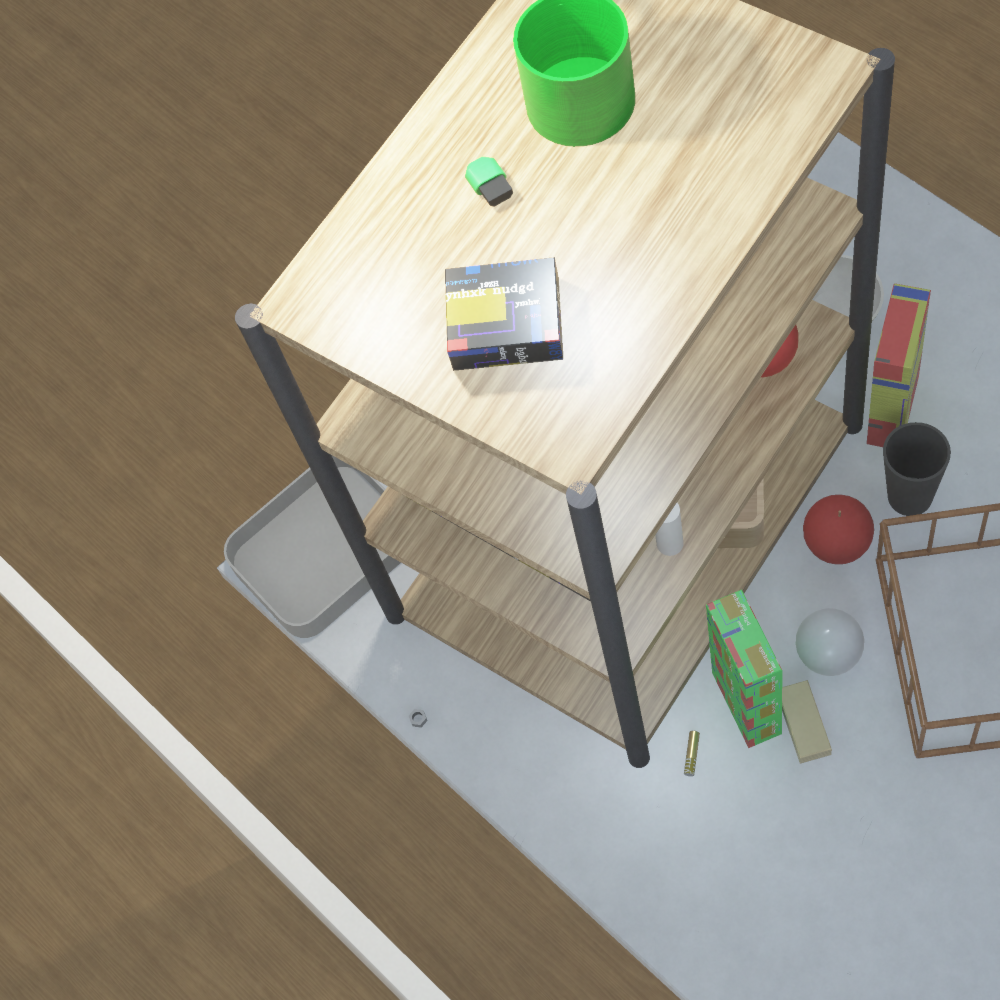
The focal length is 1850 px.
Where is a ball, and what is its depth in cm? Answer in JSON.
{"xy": [830, 642], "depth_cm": 178.8}
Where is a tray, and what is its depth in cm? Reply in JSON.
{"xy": [304, 553], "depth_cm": 197.5}
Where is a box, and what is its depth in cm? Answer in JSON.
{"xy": [745, 668], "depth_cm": 166.3}
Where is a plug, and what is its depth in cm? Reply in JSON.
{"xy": [488, 180], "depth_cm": 140.0}
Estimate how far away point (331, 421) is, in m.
1.572
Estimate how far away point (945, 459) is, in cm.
182.6
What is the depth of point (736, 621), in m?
1.683
